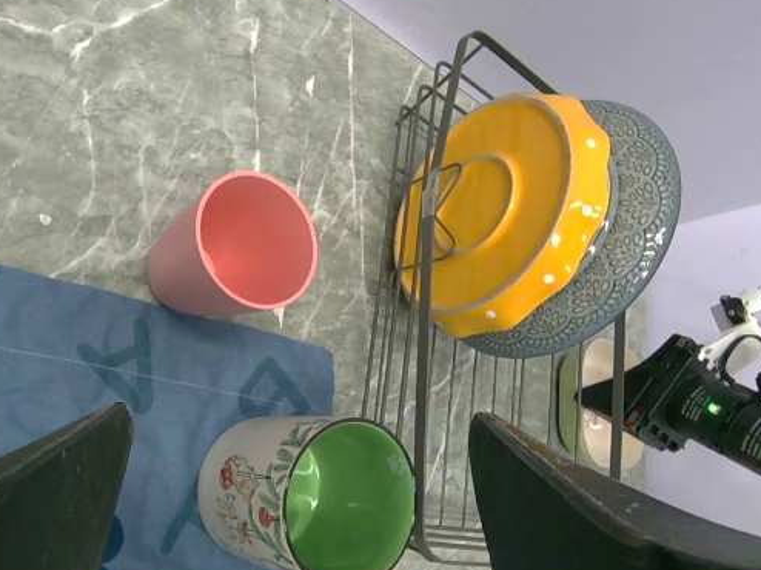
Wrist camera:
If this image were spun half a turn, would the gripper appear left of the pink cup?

yes

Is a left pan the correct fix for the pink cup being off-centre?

yes

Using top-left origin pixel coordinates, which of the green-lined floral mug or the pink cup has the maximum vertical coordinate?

the green-lined floral mug

